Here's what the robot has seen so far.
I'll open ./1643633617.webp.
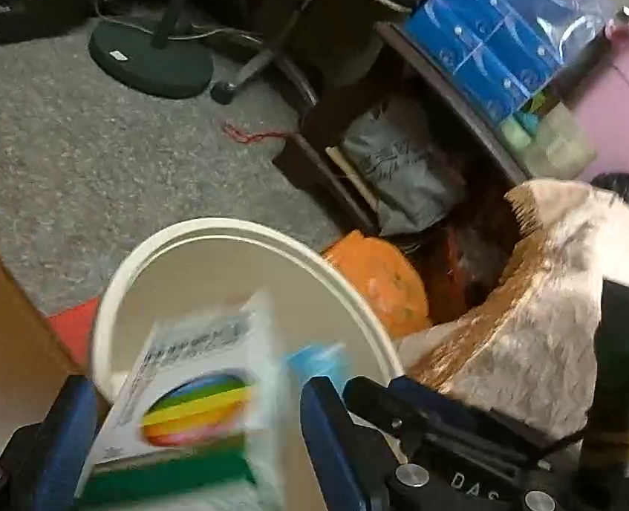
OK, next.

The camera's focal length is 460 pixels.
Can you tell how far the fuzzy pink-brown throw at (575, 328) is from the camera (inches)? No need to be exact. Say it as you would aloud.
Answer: seventeen inches
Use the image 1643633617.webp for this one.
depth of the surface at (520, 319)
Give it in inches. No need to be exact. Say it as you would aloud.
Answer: eighteen inches
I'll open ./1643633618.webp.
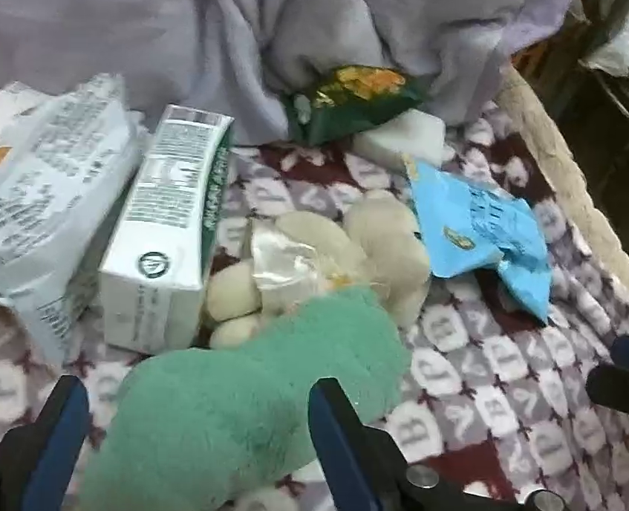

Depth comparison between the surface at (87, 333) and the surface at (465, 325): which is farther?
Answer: the surface at (465, 325)
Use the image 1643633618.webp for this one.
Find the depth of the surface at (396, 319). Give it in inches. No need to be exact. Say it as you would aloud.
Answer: eight inches
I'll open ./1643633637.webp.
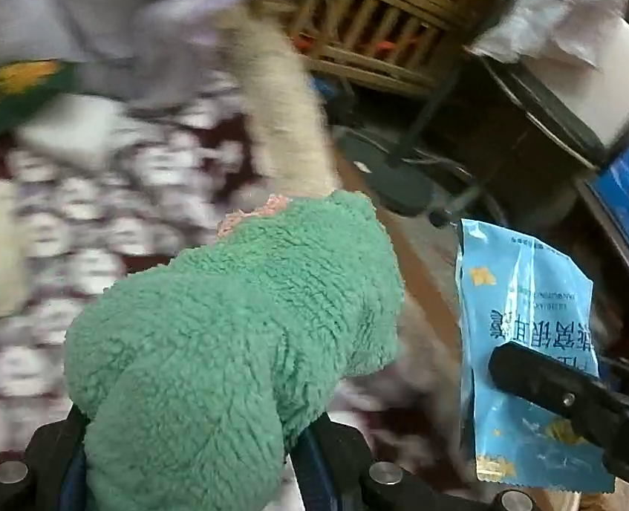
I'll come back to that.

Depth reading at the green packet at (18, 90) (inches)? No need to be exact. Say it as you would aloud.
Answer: eight inches
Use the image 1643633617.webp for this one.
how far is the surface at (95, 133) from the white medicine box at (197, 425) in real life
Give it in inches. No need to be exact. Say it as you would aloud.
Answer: thirty-four inches
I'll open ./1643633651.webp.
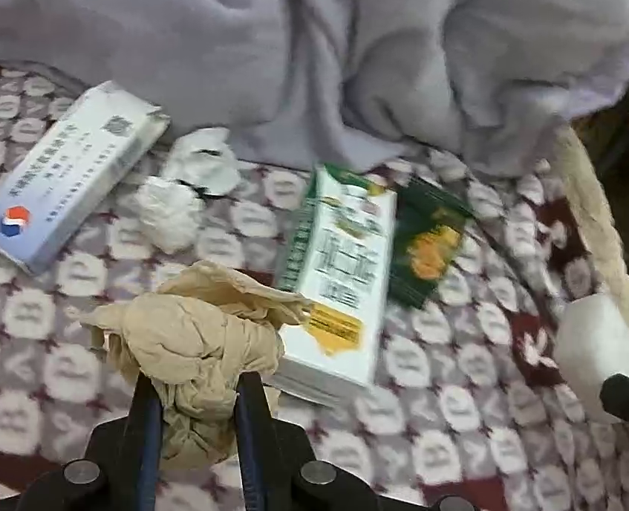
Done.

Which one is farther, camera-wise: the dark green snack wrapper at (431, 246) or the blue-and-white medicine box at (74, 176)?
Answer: the dark green snack wrapper
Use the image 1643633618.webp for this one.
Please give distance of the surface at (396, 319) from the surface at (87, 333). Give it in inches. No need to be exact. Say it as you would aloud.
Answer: six inches
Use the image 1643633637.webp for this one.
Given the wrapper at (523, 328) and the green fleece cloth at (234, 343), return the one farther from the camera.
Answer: the wrapper
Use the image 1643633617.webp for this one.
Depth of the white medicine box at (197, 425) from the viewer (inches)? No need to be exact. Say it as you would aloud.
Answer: four inches
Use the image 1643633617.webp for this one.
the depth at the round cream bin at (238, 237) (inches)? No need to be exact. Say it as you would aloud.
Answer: fourteen inches
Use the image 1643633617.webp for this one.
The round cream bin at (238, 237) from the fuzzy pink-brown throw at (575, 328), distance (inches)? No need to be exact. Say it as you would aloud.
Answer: fourteen inches
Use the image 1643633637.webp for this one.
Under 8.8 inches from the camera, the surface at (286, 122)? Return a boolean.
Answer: false
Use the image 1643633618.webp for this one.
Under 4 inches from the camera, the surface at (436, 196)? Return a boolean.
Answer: false
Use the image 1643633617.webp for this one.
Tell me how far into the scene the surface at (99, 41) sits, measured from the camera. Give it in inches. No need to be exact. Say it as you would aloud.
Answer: thirty-six inches
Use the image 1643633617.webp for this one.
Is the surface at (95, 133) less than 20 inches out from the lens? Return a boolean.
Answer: false
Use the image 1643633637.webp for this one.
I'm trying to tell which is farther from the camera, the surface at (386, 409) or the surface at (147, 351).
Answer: the surface at (386, 409)
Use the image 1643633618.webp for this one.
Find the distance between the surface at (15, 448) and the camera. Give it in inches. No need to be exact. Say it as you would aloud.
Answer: three inches
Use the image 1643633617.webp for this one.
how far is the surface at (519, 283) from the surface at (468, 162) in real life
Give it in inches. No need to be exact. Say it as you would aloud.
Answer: twenty-two inches
